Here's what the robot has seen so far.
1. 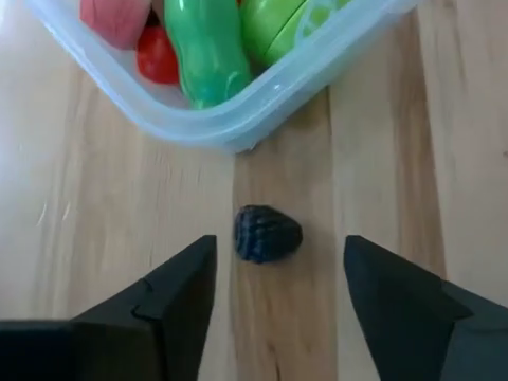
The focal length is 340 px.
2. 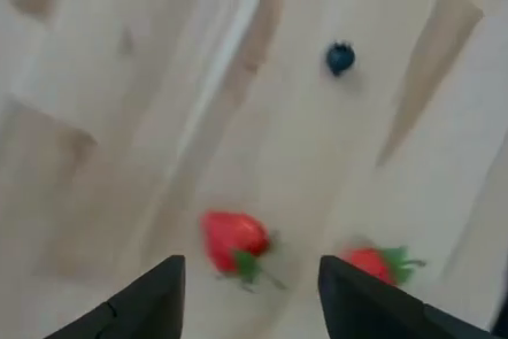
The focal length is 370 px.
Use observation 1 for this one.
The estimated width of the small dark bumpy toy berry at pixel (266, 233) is 3cm.
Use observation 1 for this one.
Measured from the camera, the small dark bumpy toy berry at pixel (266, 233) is 13cm away.
